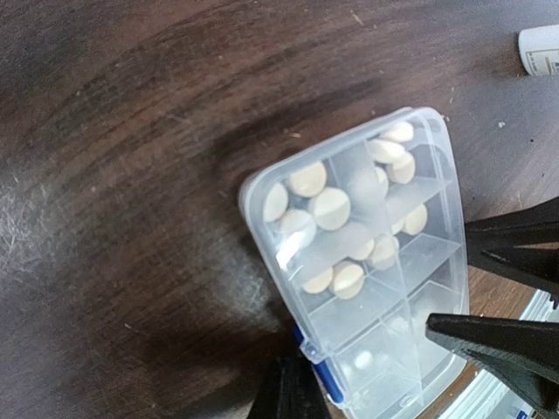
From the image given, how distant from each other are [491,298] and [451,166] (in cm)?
12.6

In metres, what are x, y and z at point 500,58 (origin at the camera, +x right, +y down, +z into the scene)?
(0.125, -0.093, 0.123)

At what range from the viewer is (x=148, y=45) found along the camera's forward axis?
6.0 centimetres

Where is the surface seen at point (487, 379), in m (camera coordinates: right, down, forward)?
(0.179, 0.144, 0.194)

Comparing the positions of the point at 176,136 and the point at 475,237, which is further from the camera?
the point at 475,237

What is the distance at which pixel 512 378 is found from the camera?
0.07 meters

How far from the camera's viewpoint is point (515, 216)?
3.28 inches

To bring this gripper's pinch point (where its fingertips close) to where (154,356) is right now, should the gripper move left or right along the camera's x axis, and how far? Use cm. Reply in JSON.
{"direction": "left", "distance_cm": 4.1}

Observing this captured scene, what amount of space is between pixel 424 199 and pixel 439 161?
1.4 cm

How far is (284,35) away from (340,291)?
3.16 inches

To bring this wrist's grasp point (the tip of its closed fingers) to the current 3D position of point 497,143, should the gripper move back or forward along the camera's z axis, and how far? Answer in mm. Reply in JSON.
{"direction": "forward", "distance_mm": 36}

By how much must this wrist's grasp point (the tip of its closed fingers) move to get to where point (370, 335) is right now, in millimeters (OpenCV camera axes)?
(28, -13, 0)

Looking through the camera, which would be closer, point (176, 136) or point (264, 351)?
point (176, 136)

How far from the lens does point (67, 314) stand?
0.06 meters

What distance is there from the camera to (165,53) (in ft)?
0.21

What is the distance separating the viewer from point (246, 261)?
82 millimetres

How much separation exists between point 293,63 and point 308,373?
0.09 m

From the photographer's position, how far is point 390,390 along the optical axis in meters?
0.10

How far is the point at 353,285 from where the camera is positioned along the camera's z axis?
0.301ft

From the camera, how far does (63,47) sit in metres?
0.05

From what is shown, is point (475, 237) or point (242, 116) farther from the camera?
point (475, 237)

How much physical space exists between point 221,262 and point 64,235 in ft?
0.14

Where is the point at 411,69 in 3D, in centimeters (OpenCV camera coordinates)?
(4.7, -5.7, 9.5)

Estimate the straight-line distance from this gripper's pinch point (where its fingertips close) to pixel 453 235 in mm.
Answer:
76

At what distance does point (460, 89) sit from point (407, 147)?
5.6cm
